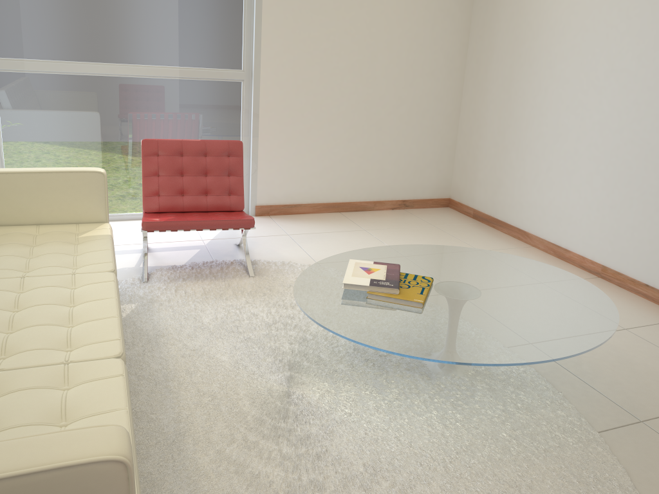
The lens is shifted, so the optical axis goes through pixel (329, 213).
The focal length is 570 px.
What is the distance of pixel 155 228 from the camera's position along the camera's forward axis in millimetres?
3475

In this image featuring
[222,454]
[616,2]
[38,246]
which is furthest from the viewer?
[616,2]

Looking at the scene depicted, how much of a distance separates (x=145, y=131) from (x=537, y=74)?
3241 mm

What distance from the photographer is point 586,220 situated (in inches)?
168

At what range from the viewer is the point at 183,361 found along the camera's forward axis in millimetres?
2688

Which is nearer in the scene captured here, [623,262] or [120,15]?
[623,262]

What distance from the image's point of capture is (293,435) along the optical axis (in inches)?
86.9

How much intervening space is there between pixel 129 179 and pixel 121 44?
1072mm

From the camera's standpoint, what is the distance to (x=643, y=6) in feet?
12.3

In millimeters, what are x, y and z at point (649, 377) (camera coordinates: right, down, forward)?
(1583, 812, 2822)

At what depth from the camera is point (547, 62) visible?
455 cm

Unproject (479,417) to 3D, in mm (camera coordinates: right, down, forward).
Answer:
(636, 862, 2410)

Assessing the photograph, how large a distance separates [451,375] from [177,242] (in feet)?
8.00

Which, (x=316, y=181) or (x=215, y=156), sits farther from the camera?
(x=316, y=181)

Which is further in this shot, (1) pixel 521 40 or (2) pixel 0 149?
(1) pixel 521 40

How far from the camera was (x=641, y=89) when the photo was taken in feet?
12.4

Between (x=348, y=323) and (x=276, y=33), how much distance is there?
3.21 meters

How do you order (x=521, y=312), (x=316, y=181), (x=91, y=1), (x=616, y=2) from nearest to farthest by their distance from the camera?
(x=521, y=312) → (x=616, y=2) → (x=91, y=1) → (x=316, y=181)

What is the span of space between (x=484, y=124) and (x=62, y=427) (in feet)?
15.0

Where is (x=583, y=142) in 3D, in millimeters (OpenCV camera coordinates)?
(1894, -529, 4251)

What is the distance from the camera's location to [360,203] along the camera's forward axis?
5.51m

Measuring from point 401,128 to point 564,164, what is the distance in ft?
5.24

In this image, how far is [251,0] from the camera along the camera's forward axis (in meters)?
4.69
